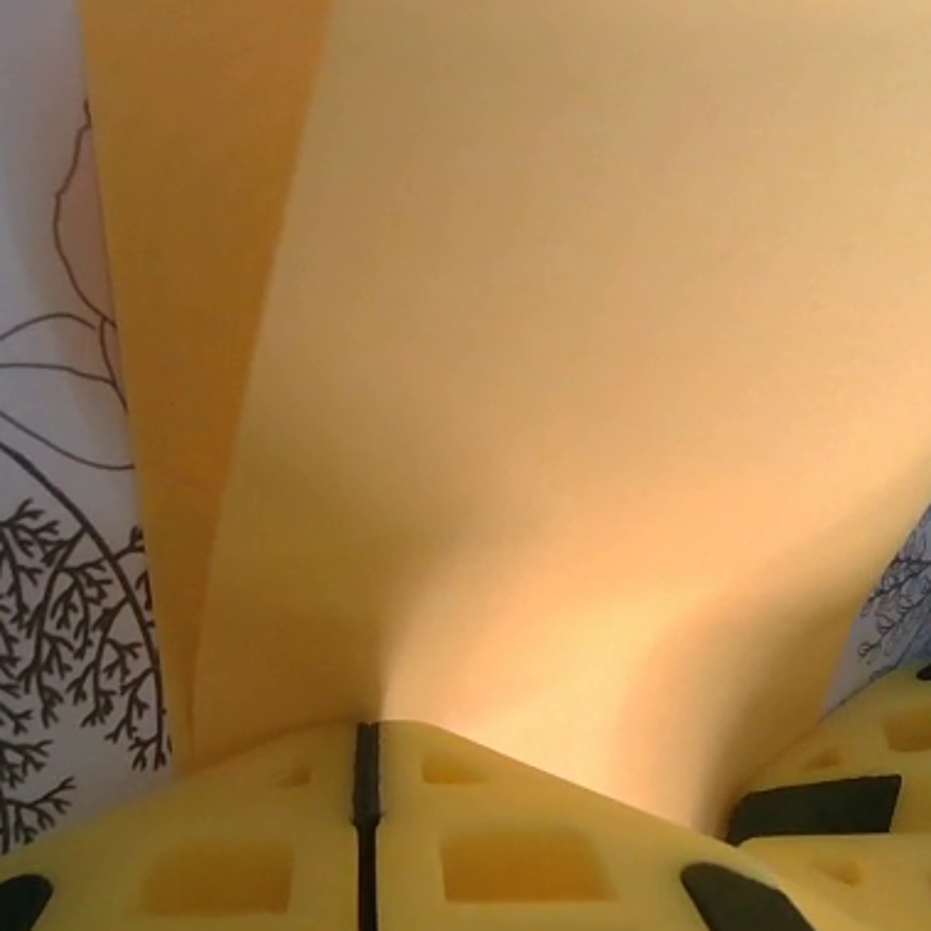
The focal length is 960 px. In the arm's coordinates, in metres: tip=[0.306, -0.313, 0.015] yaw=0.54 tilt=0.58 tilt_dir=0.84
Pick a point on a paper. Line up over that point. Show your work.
Paper: at (696, 119)
Where the gripper would land: (360, 759)
Gap right in the image ≈ 0.040 m
Gap up in the image ≈ 0.060 m
Image right, in the arm's axes = (cos(yaw), sin(yaw)) = (cos(0.54), sin(0.54)) = (0.858, 0.514)
Image up, in the arm's axes = (-sin(yaw), cos(yaw)) = (-0.514, 0.858)
Move = gap right × image right + gap up × image up = 0.040 × (0.858, 0.514) + 0.060 × (-0.514, 0.858) = (0.003, 0.072) m
New position = tip + move = (0.306, -0.313) + (0.003, 0.072) = (0.309, -0.241) m
Length of the move = √(0.003² + 0.072²) = 0.072 m
Lined up to begin with (within 0.02 m)? 0.072 ≥ 0.02, so no
